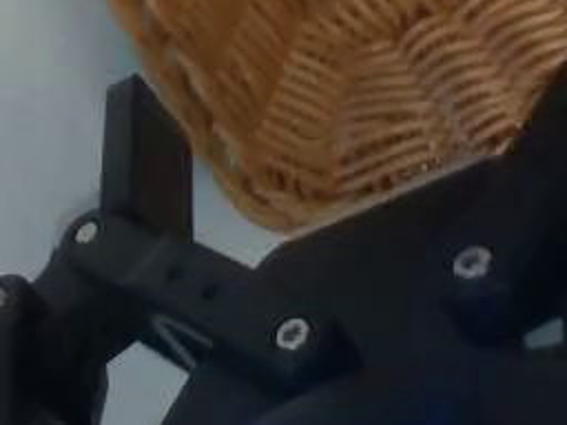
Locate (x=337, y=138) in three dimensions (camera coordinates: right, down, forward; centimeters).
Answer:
(1.5, -2.0, 36.4)

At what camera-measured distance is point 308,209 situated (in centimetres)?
34.8

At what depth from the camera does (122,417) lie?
0.474 meters

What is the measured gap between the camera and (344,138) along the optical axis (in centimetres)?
36.4

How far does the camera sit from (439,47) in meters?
0.373

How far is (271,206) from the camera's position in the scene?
34.9 centimetres

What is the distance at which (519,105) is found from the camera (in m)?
0.353

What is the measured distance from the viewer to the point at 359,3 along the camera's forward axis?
37.3cm

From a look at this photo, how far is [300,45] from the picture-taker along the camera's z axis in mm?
370

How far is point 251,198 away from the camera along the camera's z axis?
1.138 feet
